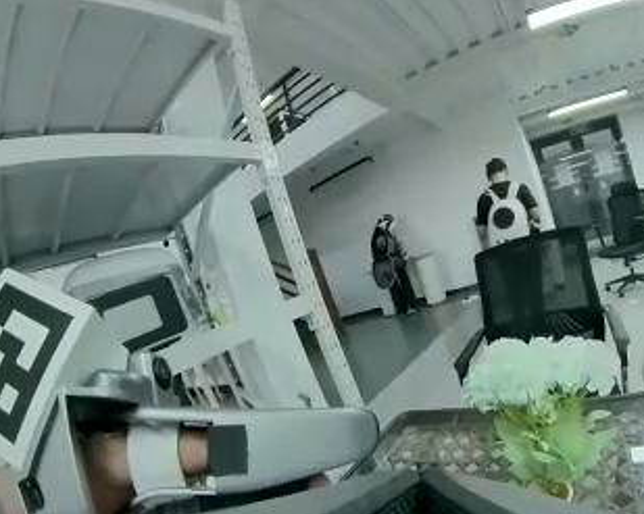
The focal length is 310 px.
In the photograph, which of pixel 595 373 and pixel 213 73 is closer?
pixel 595 373

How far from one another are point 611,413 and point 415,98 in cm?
385.4

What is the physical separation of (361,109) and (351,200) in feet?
5.205

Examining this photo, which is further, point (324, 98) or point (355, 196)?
point (355, 196)

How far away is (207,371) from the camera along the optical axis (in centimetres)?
338.8

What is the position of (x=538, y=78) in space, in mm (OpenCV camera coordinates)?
(2688, -2618, 3465)

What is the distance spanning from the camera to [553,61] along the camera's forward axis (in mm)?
3037

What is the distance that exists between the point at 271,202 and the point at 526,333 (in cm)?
104.4

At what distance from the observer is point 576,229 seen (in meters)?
0.976

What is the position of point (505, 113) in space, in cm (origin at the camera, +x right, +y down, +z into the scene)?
(239.8, -215.2, 386.9)

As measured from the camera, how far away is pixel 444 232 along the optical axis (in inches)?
170.79

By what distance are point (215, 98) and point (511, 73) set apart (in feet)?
12.213

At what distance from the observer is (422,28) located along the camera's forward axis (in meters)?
2.517

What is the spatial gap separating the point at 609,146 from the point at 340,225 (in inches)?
184.59

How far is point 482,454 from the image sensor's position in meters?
0.460

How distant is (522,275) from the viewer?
1108mm

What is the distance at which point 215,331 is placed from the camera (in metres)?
0.659

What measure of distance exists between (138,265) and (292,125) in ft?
14.209

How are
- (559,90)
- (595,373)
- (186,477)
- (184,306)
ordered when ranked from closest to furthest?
(186,477) → (595,373) → (184,306) → (559,90)

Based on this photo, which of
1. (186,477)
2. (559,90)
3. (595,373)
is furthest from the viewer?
(559,90)

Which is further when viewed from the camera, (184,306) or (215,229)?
(215,229)

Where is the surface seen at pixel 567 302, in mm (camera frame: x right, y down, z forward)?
(918, 144, 947)

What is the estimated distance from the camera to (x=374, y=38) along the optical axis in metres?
2.604
